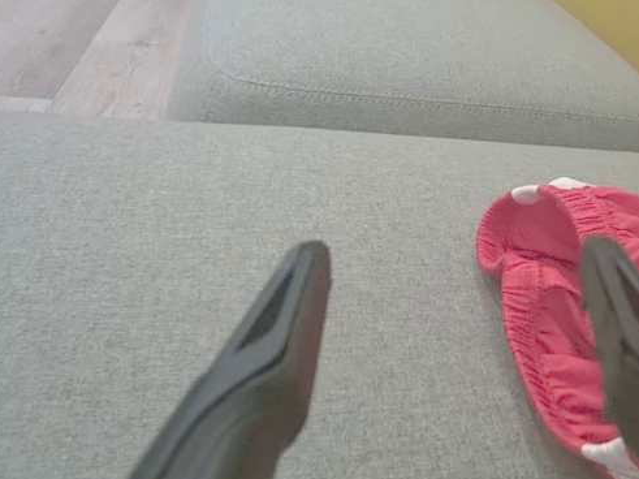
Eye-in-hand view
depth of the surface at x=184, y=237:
32 cm
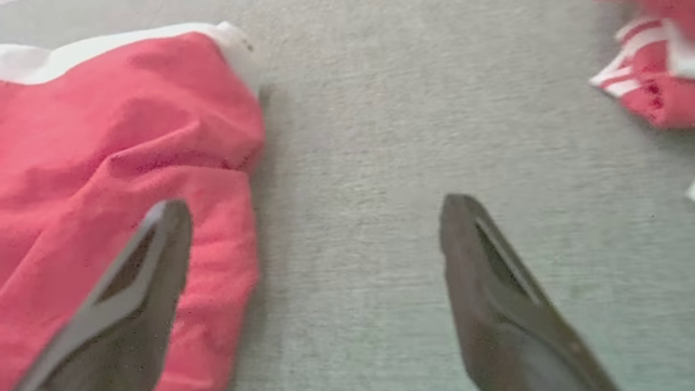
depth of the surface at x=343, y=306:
18 cm
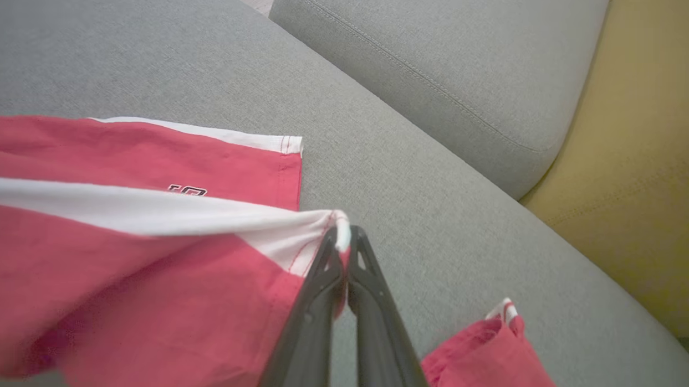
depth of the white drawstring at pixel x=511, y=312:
19 cm
